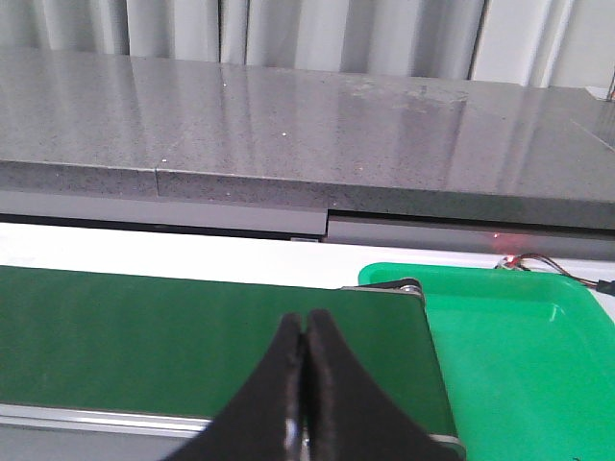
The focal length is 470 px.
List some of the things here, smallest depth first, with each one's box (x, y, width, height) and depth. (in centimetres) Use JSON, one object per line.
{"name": "dark green board", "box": [0, 266, 456, 169], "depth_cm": 37.6}
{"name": "green tray", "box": [358, 263, 257, 198], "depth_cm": 48.2}
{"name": "black cable", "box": [496, 253, 119, 43], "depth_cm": 62.4}

